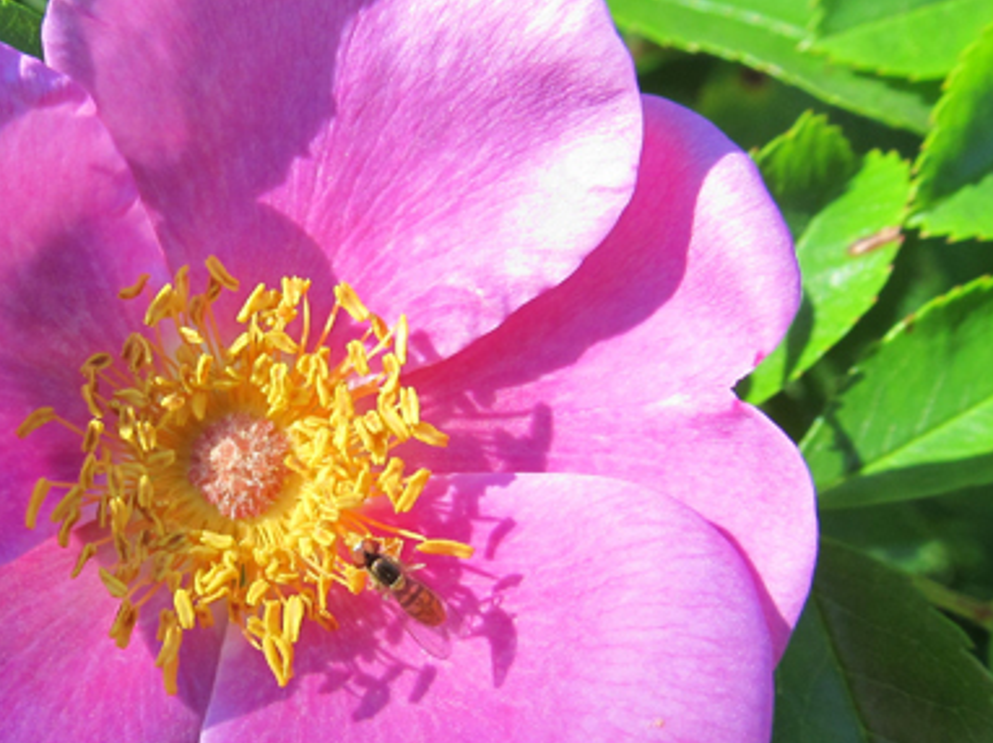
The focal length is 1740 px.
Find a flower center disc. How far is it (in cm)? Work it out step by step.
Pixel: (237, 458)
Endpoints: (113, 635), (367, 313)
Apparent size = sqrt((367 - 113)**2 + (635 - 313)**2) = 410 px
True size ~ 2.4 cm
Distance from the camera = focal length * true size / apparent size = 1740 * 2.4 / 410 = 10.2 cm
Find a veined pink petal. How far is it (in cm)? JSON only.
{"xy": [349, 97], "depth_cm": 9.1}
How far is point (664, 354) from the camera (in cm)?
8.9
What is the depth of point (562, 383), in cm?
9.4
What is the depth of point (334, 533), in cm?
9.8
